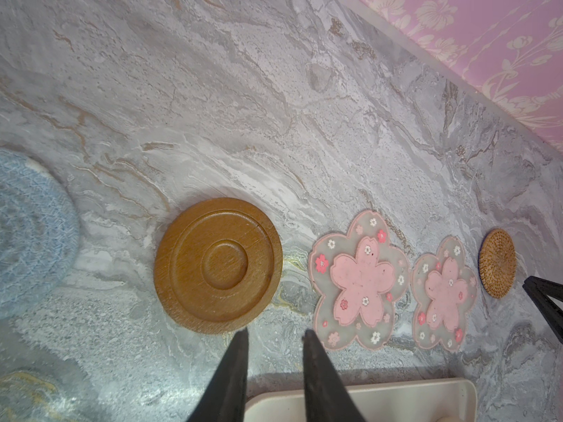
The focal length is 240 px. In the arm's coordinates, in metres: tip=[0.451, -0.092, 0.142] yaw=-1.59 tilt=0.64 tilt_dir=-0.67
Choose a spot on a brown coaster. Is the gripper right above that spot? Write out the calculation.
Brown coaster: at (219, 262)
Where the gripper would land: (214, 274)
Gap right in the image ≈ 0.004 m
Gap up in the image ≈ 0.009 m
Image right, in the arm's axes = (cos(yaw), sin(yaw)) = (cos(-1.59), sin(-1.59)) = (-0.019, -1.000)
Image up, in the arm's axes = (-sin(yaw), cos(yaw)) = (1.000, -0.019)
Move = gap right × image right + gap up × image up = 0.004 × (-0.019, -1.000) + 0.009 × (1.000, -0.019) = (0.009, -0.004) m
Target = tip + move = (0.451, -0.092) + (0.009, -0.004) = (0.460, -0.096) m
Length of the move = √(0.009² + (-0.004)²) = 0.010 m
Lined up (within 0.02 m)? 0.010 < 0.02, so yes
